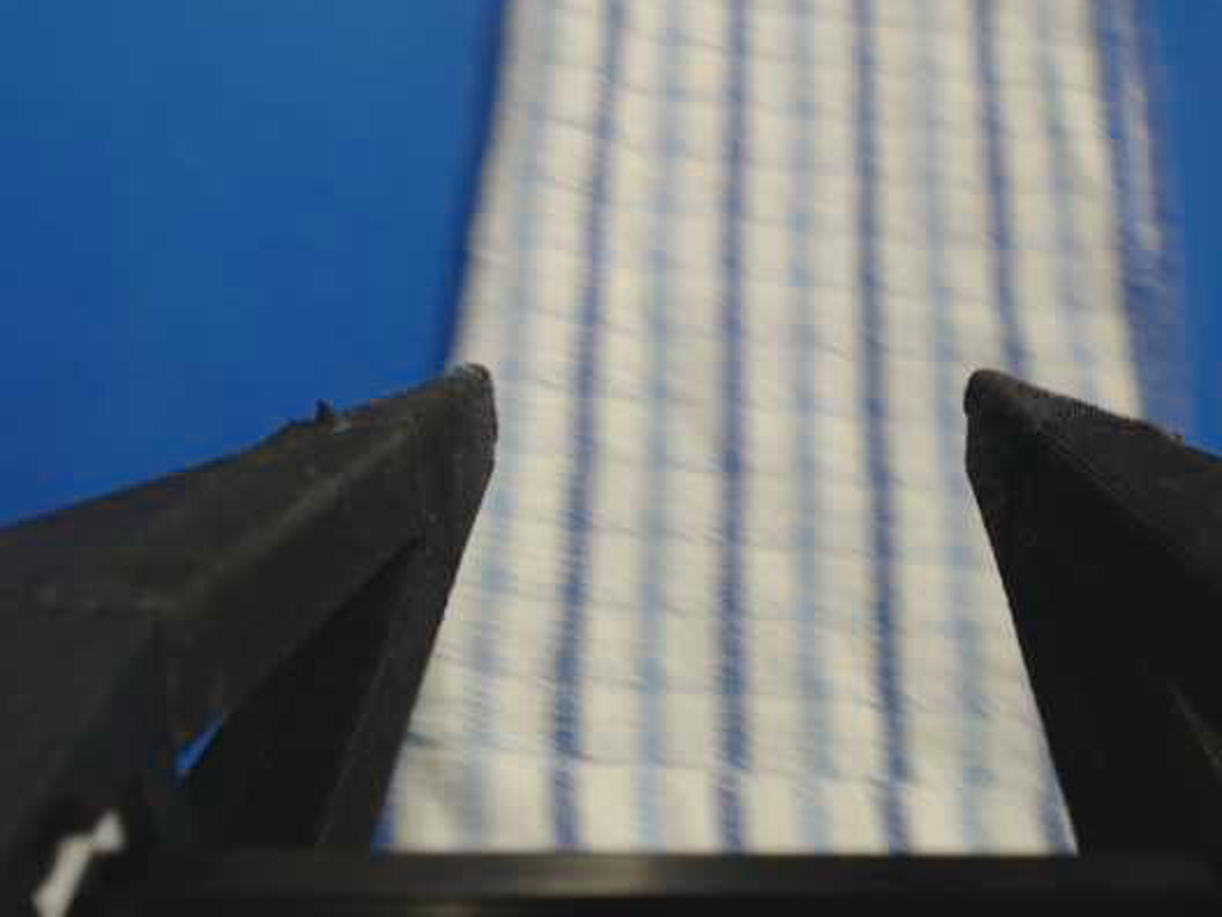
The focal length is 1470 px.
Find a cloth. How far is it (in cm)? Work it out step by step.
Location: (825, 158)
Edge pixels: (466, 288), (1174, 388)
Apparent size = sqrt((1174 - 466)^2 + (388 - 288)^2) = 715 px
Actual size ≈ 13.6 cm
Depth = focal length * actual size / apparent size = 1470 * 13.6 / 715 = 28.0 cm
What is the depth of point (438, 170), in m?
0.286
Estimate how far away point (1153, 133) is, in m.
0.311
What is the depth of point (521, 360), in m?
0.268
